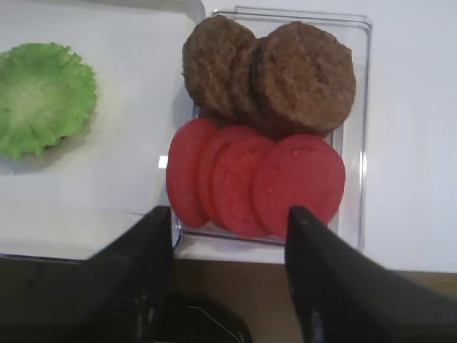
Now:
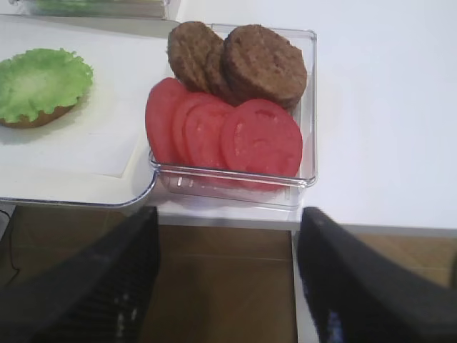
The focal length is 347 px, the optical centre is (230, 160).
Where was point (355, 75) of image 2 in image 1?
[411, 64]
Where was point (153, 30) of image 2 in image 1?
[160, 1]
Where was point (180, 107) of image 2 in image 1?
[204, 155]
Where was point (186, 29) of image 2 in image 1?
[205, 39]
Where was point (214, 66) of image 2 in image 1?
[241, 87]
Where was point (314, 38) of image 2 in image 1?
[369, 30]
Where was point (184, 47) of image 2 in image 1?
[204, 66]
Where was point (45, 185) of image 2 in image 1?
[67, 229]
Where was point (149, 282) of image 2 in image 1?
on the gripper
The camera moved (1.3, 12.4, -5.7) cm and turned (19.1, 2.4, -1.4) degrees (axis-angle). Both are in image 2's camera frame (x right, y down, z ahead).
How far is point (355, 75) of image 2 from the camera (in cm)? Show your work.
Same point in image 1: (411, 64)
Lens distortion: small
With the camera's turn undone = (411, 64) rotated by (-19.1, -2.4, 1.4) degrees = (388, 187)
Parallax in y = 187 - 75 = 112 px
Pixels from centre = 187 - 160 = 27 px
Depth = (focal length * move down - pixels from centre * move ahead) / parallax = (347 * 12.4 - 27 * (-5.7)) / 112 = (4302.8 - (-153.9)) / 112 = 4456.7 / 112 = 39.8 cm
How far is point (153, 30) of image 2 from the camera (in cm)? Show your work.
Same point in image 1: (160, 1)
Lens distortion: small
With the camera's turn undone = (160, 1) rotated by (-19.1, -2.4, 1.4) degrees = (154, 124)
Parallax in y = 124 - 30 = 94 px
Pixels from centre = 124 - 160 = -36 px
Depth = (focal length * move down - pixels from centre * move ahead) / parallax = (347 * 12.4 - (-36) * (-5.7)) / 94 = (4302.8 - 205.2) / 94 = 4097.6 / 94 = 43.6 cm
